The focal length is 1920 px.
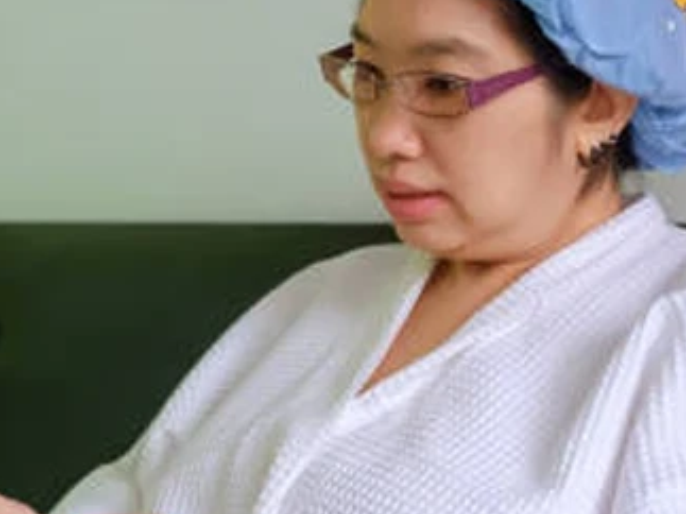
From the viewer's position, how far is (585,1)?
118 cm

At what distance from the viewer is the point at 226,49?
1941 millimetres

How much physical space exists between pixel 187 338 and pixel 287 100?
27cm

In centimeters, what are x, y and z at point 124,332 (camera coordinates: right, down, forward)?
(-21, 7, 181)

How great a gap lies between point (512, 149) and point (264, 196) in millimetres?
677

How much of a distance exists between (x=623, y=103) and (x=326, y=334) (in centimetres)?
28

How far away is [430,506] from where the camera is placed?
1.15 m

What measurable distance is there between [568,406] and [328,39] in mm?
713

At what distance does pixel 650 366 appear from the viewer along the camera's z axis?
1137 millimetres

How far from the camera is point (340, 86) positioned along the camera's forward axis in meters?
1.33

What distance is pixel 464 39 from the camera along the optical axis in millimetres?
1236

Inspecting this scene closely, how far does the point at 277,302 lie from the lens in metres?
1.49

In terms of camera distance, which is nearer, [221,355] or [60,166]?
[221,355]

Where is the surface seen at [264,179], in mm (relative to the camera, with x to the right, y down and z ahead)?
(-78, -76, 1897)

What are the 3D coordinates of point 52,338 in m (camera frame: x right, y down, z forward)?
(-0.29, 0.08, 1.91)

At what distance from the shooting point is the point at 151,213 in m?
2.06

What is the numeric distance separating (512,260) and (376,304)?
12 cm

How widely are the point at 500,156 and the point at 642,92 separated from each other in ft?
0.32

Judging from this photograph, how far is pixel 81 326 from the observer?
1866 millimetres

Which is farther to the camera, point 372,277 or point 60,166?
point 60,166
